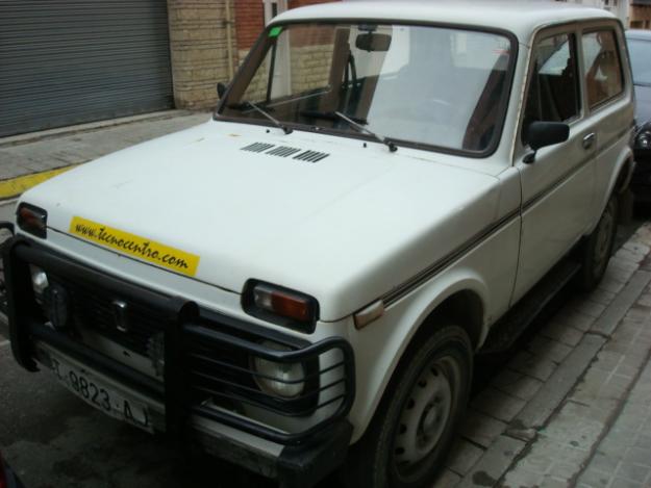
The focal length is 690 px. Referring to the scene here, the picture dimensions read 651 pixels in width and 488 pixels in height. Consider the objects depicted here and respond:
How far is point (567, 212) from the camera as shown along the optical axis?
13.1ft

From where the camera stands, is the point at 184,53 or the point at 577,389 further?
the point at 184,53

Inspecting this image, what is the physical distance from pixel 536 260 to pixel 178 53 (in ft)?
27.9

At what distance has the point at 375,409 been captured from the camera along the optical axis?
2.51 meters

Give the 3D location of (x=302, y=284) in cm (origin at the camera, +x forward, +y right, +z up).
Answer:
(229, -8, -13)

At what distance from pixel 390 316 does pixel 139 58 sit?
9.15 m

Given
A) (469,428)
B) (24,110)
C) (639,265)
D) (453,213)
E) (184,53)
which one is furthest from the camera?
(184,53)

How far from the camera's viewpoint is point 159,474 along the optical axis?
3.17 m

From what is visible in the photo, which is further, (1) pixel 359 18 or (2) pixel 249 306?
(1) pixel 359 18

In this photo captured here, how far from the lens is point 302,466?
2.20m

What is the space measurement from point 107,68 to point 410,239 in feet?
28.4

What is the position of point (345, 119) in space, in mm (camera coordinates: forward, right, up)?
(3547, 102, 643)

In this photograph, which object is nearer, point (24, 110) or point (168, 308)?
point (168, 308)

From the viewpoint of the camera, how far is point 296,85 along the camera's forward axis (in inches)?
155

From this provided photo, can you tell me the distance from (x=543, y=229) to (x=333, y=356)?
1835 millimetres

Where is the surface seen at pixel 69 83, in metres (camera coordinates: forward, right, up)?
(9.63, -3.58, 2.24)

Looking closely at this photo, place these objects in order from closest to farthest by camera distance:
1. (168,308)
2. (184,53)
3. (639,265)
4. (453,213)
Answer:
(168,308), (453,213), (639,265), (184,53)

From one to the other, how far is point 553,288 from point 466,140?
56.7 inches

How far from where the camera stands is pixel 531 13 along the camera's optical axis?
12.1ft

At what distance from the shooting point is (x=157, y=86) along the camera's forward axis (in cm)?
1096

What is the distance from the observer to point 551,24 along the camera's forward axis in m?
3.75

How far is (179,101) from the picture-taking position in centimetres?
1113

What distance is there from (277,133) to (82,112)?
282 inches
